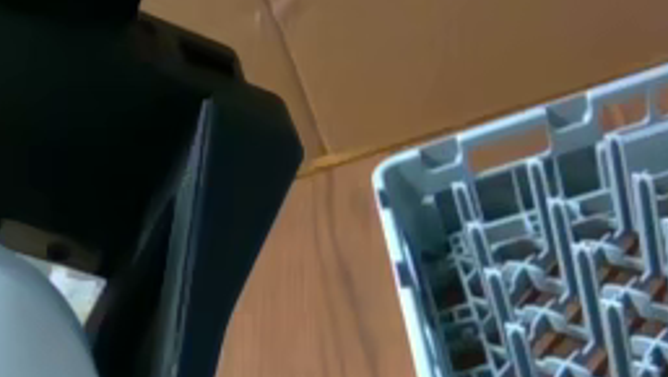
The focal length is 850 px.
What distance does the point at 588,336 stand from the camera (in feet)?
2.001

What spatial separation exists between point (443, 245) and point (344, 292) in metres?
0.091

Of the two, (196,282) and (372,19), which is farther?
(372,19)

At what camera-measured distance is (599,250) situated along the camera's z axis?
66.4 centimetres

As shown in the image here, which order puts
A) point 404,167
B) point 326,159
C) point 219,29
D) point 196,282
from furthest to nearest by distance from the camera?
point 326,159 > point 219,29 > point 404,167 > point 196,282

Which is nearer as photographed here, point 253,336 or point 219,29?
point 253,336

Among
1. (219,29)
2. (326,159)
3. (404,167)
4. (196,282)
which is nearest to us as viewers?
(196,282)

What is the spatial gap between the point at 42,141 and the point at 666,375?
0.505 m

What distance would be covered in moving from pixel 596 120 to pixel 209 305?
0.602 meters

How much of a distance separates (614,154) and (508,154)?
2.95 inches

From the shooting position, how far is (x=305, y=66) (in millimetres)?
866

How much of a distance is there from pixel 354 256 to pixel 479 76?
22.8 centimetres

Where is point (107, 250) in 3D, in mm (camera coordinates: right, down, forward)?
(-47, 13, 170)

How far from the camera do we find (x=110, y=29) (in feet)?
0.499

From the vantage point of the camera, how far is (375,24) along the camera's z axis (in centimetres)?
84.8

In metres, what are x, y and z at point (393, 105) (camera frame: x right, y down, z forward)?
(0.054, -0.081, 0.892)

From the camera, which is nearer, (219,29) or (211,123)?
(211,123)

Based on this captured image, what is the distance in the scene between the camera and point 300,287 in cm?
76.9

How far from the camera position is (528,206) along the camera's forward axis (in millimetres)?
723

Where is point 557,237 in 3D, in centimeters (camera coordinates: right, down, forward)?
(16.2, 3.9, 68.4)

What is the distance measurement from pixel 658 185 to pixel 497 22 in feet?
0.742

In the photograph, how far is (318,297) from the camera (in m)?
0.748

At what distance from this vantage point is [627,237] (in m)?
0.683
